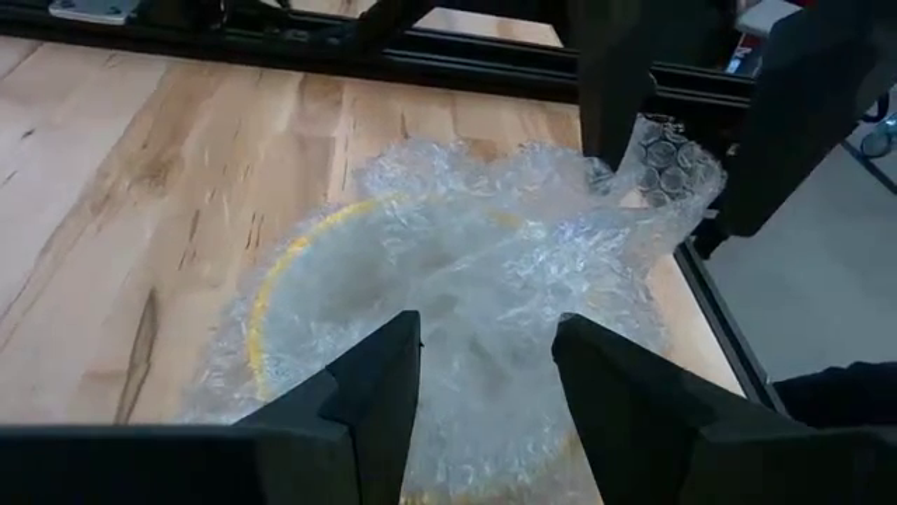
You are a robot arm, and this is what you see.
The distance from the fingertips to the bubble wrap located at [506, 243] is 0.03 metres.
